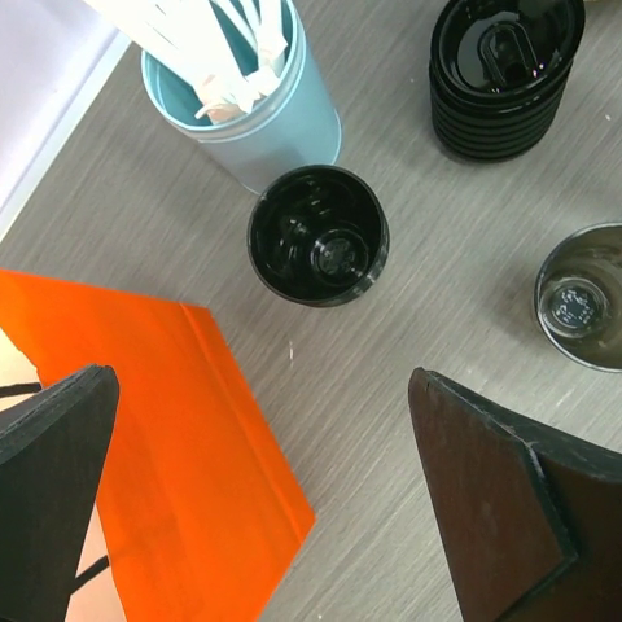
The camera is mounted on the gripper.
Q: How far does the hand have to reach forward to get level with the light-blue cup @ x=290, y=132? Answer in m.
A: 0.240 metres
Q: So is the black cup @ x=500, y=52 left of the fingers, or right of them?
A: right
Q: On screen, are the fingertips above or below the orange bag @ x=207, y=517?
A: above
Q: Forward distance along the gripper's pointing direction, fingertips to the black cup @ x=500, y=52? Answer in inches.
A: 10.7 inches
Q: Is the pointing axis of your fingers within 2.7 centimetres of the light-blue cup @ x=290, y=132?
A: no
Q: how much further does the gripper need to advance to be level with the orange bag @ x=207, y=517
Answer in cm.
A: 0.8 centimetres
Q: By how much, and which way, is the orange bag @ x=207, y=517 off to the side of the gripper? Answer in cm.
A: 3.1 centimetres left
